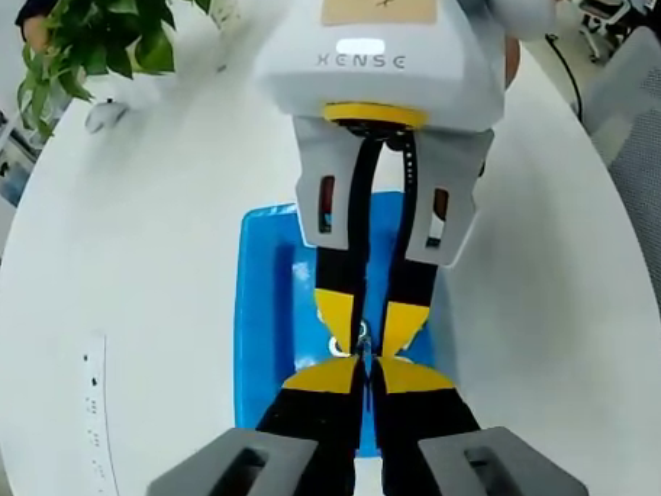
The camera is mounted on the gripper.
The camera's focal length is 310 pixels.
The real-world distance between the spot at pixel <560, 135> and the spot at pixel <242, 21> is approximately 0.629 m.
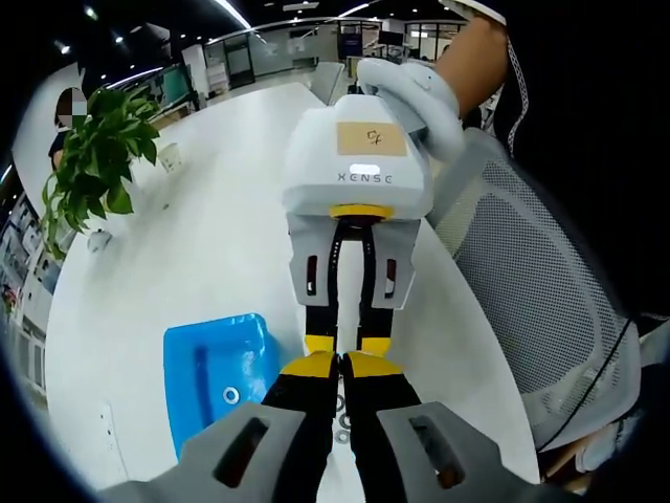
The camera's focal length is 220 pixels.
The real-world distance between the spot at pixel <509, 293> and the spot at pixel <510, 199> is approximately 0.125 m.
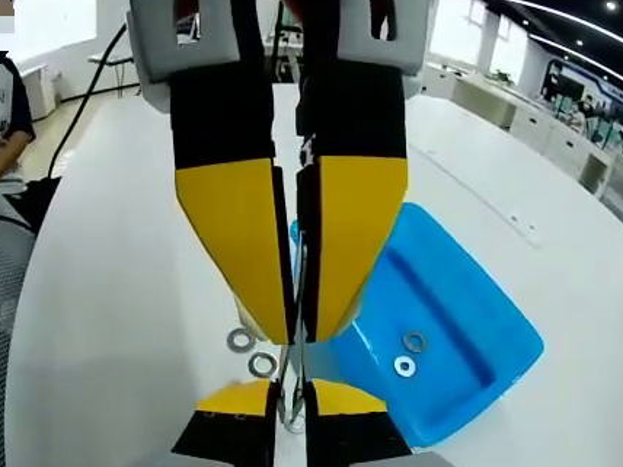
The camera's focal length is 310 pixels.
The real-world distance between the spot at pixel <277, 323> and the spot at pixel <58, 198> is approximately 0.376 m.
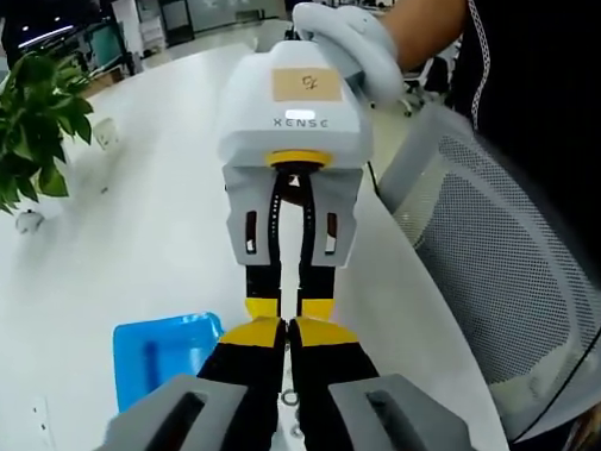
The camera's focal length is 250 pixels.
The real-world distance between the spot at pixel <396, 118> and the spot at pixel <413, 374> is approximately 2.111 m.
